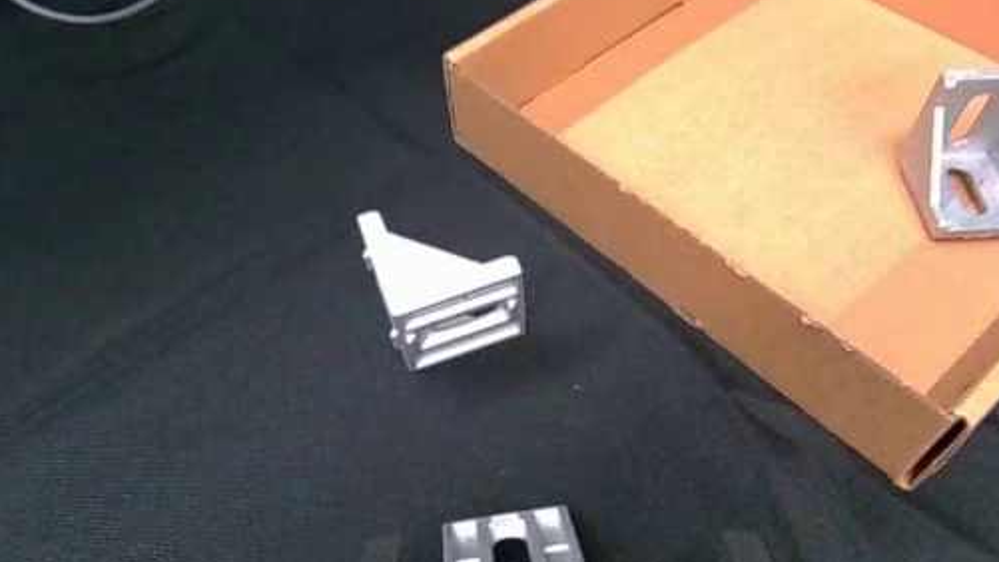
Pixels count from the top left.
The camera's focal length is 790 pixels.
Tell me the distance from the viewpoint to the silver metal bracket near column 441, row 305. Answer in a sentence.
The depth is 22.7 centimetres.
